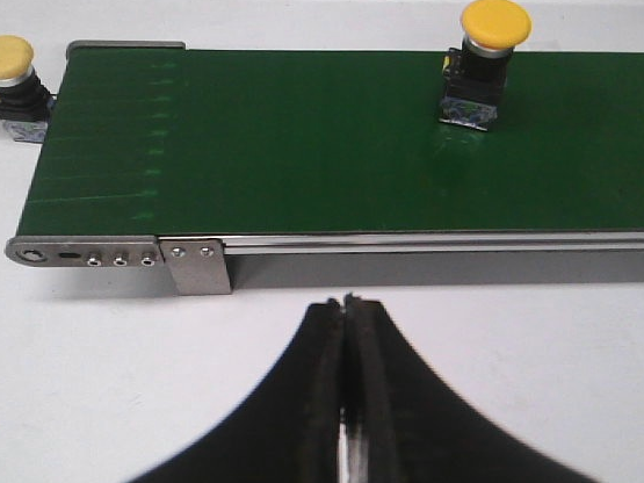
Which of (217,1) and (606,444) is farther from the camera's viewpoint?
(217,1)

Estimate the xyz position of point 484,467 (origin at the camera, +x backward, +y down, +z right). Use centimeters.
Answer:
(-6.5, 2.5, 1.8)

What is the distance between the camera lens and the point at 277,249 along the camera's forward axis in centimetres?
32.9

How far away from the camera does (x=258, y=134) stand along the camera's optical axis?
0.356m

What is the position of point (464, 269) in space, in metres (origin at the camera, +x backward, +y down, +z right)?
(-0.394, 0.020, 0.099)

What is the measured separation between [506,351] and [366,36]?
299 millimetres

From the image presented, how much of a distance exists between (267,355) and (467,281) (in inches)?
5.63

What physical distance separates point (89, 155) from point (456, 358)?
257 millimetres

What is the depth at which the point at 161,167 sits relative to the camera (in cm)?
34.1

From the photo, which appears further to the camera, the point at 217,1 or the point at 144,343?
the point at 217,1

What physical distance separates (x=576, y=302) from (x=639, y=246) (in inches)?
2.44

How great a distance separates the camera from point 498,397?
1.149ft

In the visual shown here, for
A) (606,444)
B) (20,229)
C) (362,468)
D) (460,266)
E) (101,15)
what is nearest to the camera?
(362,468)

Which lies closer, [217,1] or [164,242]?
[164,242]

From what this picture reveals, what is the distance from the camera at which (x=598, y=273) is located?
0.396 m

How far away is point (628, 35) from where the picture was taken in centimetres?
51.3

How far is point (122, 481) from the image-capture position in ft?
1.061

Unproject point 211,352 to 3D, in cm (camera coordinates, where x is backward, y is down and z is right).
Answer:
(-35.9, 6.8, -6.8)

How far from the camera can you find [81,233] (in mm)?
315

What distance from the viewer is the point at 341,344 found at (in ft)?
0.353

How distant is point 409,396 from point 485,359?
30.0 cm

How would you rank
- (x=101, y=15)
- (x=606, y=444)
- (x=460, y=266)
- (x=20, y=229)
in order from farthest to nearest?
(x=101, y=15), (x=460, y=266), (x=606, y=444), (x=20, y=229)

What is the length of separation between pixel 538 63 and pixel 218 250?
257 millimetres
